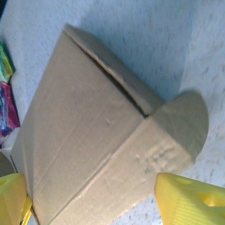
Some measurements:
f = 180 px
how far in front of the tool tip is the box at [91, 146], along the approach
9.9 centimetres.

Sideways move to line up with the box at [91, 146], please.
Right: 0.3 centimetres.

